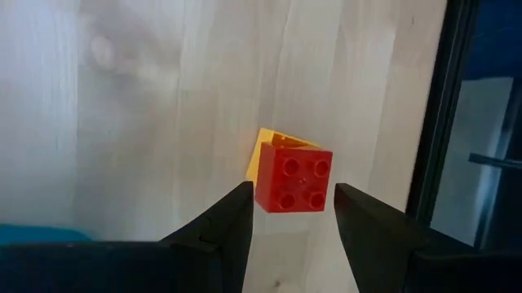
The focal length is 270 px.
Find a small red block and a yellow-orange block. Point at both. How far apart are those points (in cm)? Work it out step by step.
Small red block: pixel (294, 179), depth ≈ 12.5 cm
Yellow-orange block: pixel (266, 137), depth ≈ 15.4 cm
Difference in the image plane ≈ 2.5 cm
Depth difference = 15.4 - 12.5 = 2.9 cm
Straight-line distance = √(difference in the image plane² + depth difference²) = √(2.5² + 2.9²) = 3.8 cm
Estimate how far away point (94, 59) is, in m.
0.13
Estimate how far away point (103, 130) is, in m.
0.14
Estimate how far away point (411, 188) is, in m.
0.22
